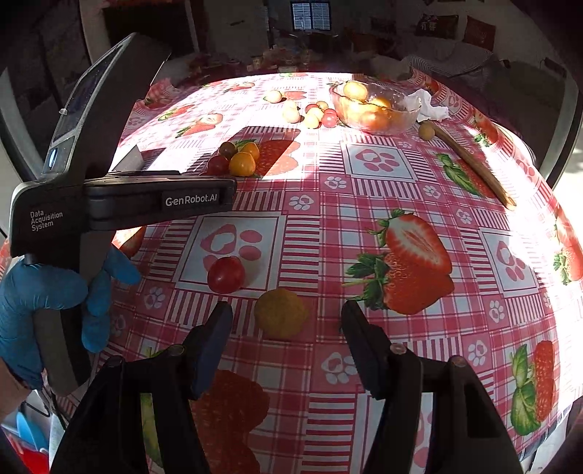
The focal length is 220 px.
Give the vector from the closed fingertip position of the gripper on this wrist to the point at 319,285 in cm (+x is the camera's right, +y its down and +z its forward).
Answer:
(1.9, -1.4, 0.6)

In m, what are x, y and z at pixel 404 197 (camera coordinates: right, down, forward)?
(0.104, -0.045, 0.174)

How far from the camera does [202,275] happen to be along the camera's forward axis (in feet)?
0.475

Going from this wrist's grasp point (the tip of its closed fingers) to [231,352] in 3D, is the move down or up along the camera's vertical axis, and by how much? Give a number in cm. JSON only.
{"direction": "down", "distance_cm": 2.2}

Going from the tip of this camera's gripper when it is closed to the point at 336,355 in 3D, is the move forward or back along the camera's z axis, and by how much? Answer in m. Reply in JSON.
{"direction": "back", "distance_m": 0.020}

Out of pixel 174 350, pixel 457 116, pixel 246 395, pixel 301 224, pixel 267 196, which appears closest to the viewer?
pixel 174 350

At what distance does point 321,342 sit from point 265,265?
0.061 meters

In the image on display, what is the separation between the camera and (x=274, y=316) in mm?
110

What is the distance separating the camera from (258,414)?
93 millimetres

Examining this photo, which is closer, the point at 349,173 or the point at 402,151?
the point at 349,173

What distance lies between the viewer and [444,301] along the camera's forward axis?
0.386ft

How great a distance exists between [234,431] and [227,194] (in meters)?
0.133

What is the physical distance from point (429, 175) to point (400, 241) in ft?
0.354

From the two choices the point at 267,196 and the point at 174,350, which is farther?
the point at 267,196

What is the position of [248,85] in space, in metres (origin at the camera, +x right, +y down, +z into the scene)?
(-0.092, -0.401, 0.440)

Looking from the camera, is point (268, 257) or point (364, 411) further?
point (268, 257)

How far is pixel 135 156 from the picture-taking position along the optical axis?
23.0cm

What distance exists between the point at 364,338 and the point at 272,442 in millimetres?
74

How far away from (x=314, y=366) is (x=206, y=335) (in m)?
0.060

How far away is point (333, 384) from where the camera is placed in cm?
10.0

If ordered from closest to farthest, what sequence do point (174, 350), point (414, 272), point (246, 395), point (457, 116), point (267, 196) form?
1. point (174, 350)
2. point (246, 395)
3. point (414, 272)
4. point (267, 196)
5. point (457, 116)

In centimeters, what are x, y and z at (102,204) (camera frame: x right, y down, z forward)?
(-7.0, -1.7, 6.3)

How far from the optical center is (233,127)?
282mm

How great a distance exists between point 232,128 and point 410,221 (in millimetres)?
261

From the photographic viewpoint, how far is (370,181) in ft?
0.623

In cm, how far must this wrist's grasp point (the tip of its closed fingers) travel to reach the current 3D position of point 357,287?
4.5

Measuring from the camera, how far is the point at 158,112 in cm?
42.8
